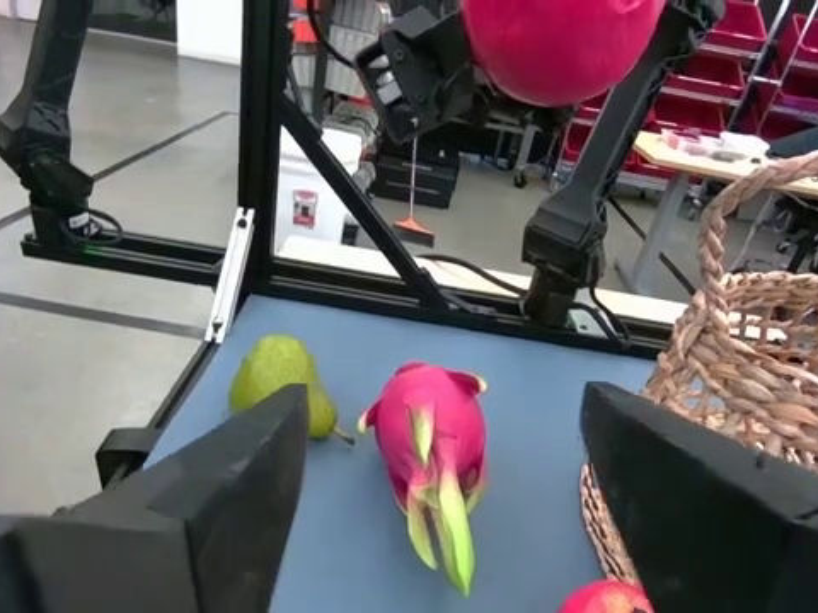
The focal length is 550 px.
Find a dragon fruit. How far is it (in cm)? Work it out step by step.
Pixel: (430, 446)
Endpoints: (421, 363), (421, 561)
Size in pixels = 561 - 363 = 198 px
True size ≈ 14.5 cm
Distance from the camera = focal length · true size / size in pixels = 550 · 14.5 / 198 = 40.3 cm
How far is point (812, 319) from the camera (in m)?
0.440
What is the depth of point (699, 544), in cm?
7.2
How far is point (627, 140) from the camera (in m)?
0.587
